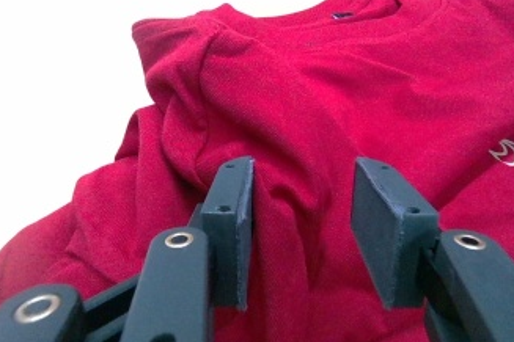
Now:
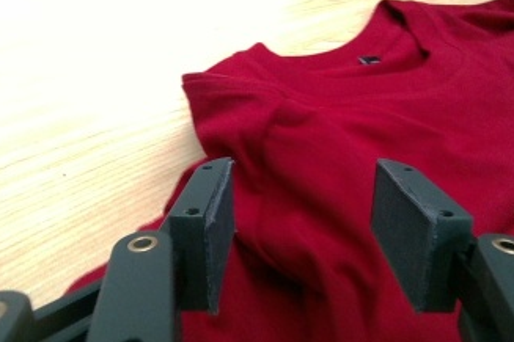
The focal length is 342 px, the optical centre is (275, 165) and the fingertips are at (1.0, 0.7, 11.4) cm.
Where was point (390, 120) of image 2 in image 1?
[354, 63]
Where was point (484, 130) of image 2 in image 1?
[456, 71]
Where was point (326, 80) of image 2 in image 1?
[292, 34]
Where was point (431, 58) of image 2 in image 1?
[405, 6]
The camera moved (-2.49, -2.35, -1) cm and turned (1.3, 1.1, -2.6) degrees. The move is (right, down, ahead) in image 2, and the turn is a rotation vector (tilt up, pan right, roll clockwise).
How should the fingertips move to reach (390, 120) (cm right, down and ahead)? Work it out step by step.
Match in image 1: (354, 63)
Lens distortion: small
Without the rotation = (354, 63) rotated by (-1.3, -1.1, 2.6) degrees = (351, 75)
Disparity in y = 75 - 120 = -45 px
Pixels from centre = 75 - 165 = -90 px
Depth = (focal length · move down - pixels from centre · move ahead) / disparity = (342 · (-2.35) - (-90) · (-1)) / (-45) = (-803.7 - 90) / (-45) = -893.7 / (-45) = 19.9 cm
Right of the camera = (x - centre x) · depth / focal length = (390 - 275) · 19.9 / 342 = 6.7 cm
Down from the camera = (y - centre y) · depth / focal length = (120 - 165) · 19.9 / 342 = -2.6 cm
Offset = (right, down, depth) - fingertips = (6.7, -2.6, 19.9) - (1.0, 0.7, 11.4) = (5.7, -3.3, 8.5) cm
Between the fingers? no
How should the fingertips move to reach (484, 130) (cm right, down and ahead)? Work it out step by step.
Match in image 1: (456, 71)
Lens distortion: small
Without the rotation = (456, 71) rotated by (-1.3, -1.1, 2.6) degrees = (451, 88)
Disparity in y = 88 - 130 = -42 px
Pixels from centre = 88 - 165 = -77 px
Depth = (focal length · move down - pixels from centre · move ahead) / disparity = (342 · (-2.35) - (-77) · (-1)) / (-42) = (-803.7 - 77) / (-42) = -880.7 / (-42) = 21.0 cm
Right of the camera ≈ 13.0 cm
Down from the camera ≈ -2.1 cm
Offset = (right, down, depth) - fingertips = (13.0, -2.1, 21.0) - (1.0, 0.7, 11.4) = (12.0, -2.8, 9.6) cm
Between the fingers? no
